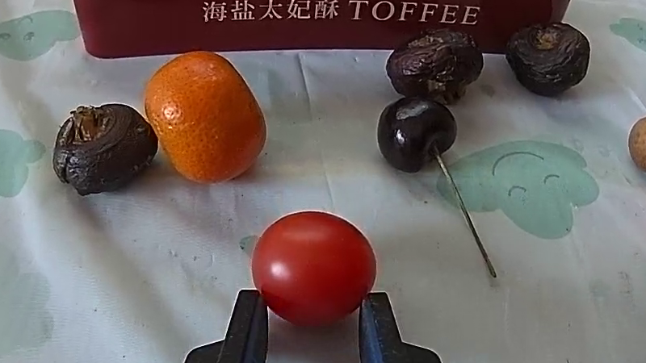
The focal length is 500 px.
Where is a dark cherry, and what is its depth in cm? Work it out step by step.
Position in the image: (417, 133)
Edges: (380, 153), (448, 109)
Size in the image = √((448 - 380)² + (153 - 109)²) = 81 px
Real size ≈ 2.8 cm
Depth = focal length × real size / size in the image = 500 × 2.8 / 81 = 17.3 cm
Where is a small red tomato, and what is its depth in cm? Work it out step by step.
Position in the image: (314, 269)
Edges: (263, 231), (359, 303)
Size in the image = √((359 - 263)² + (303 - 231)²) = 120 px
Real size ≈ 3.0 cm
Depth = focal length × real size / size in the image = 500 × 3.0 / 120 = 12.5 cm
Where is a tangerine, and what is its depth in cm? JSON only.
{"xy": [205, 117], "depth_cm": 13.7}
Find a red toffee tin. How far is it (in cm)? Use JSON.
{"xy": [325, 10], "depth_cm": 20.1}
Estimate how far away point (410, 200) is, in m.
0.165
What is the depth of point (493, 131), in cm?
19.1
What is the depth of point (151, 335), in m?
0.128
